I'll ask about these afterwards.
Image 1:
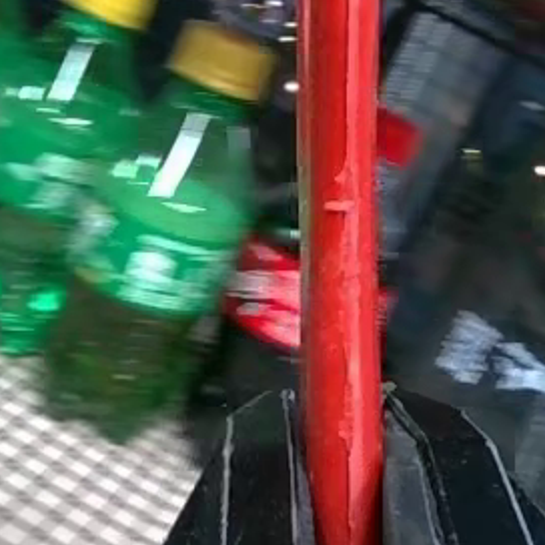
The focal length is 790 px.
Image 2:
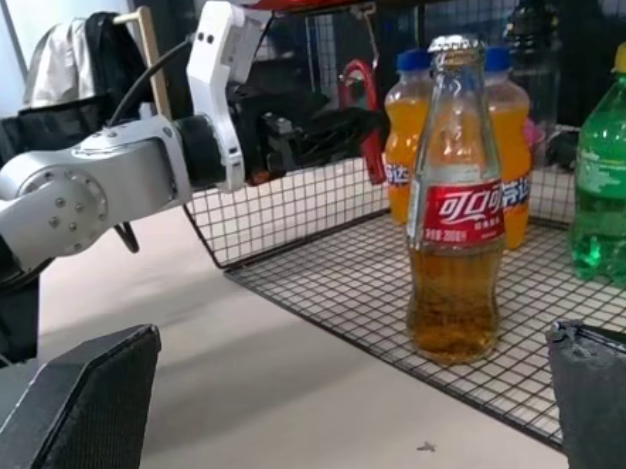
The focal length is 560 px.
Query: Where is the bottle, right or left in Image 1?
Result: Left.
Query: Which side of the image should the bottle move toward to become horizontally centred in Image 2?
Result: Left.
